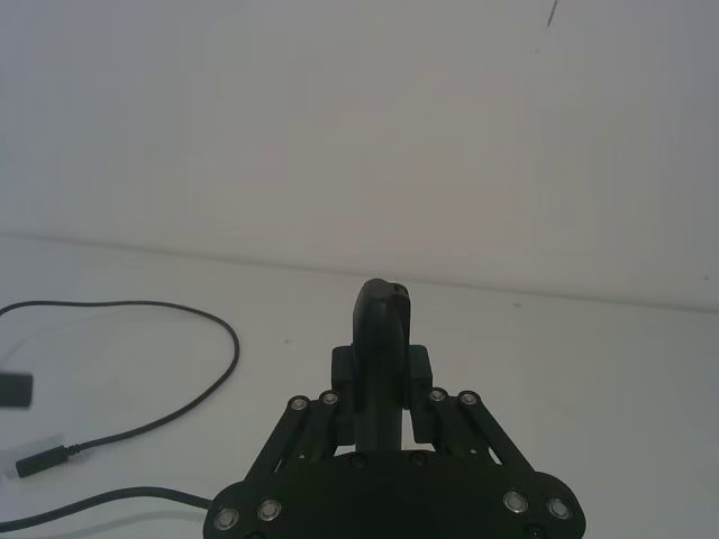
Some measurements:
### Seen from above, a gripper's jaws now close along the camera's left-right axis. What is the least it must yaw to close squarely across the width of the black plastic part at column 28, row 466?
52 deg

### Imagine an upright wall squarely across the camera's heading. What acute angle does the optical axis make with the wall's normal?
25 deg

